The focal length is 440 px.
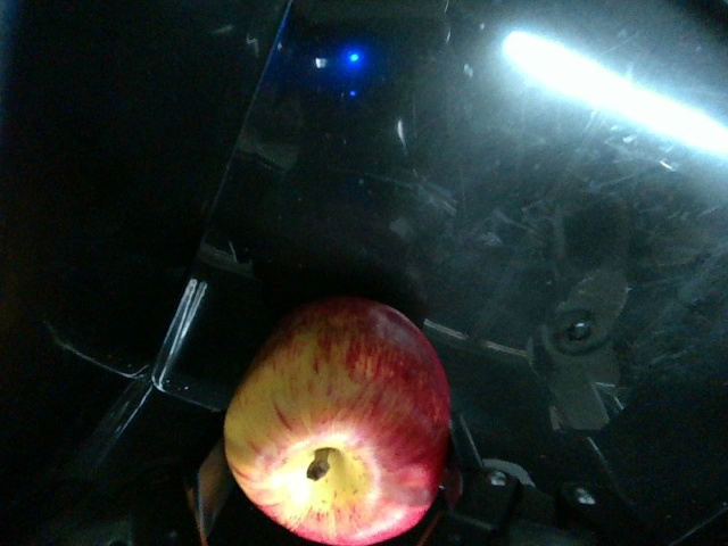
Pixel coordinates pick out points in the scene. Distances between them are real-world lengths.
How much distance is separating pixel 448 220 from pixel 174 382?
0.13 meters

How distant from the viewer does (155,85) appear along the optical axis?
0.336 ft

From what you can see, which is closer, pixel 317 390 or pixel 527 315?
pixel 317 390

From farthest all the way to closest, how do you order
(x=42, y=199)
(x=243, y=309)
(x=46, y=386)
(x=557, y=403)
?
(x=557, y=403) > (x=243, y=309) > (x=46, y=386) > (x=42, y=199)

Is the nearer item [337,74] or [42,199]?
[42,199]

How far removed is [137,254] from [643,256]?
0.17m

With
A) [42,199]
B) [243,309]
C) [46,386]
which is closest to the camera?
[42,199]

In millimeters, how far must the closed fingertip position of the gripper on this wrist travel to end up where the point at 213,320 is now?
67

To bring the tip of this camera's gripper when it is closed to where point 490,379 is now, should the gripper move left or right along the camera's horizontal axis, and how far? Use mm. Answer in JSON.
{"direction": "right", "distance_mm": 62}

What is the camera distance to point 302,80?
0.424 ft

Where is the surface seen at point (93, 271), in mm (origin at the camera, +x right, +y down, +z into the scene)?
(-69, -2, 111)

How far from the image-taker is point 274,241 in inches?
6.06

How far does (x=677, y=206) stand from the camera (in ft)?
0.48

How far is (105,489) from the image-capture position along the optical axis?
0.17 meters

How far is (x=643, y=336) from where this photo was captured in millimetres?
172

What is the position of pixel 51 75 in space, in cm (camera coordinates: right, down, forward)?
(-5.4, -3.5, 7.5)

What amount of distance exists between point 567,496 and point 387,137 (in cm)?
10.9

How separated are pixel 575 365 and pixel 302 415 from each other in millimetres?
119

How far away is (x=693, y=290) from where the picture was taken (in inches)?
6.42

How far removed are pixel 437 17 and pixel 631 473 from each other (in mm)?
217

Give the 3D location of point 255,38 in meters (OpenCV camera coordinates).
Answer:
(-0.032, -0.067, 0.123)

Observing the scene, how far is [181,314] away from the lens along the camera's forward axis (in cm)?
16.7

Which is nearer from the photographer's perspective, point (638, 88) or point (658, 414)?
point (638, 88)

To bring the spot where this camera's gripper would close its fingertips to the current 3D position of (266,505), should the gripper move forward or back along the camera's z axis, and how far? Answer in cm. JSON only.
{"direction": "back", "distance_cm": 3.4}

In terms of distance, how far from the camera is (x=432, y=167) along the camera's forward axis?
0.14 m

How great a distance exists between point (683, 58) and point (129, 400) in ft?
0.72

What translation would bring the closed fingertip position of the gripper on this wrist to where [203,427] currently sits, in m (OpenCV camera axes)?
(-0.062, 0.003, 0.028)
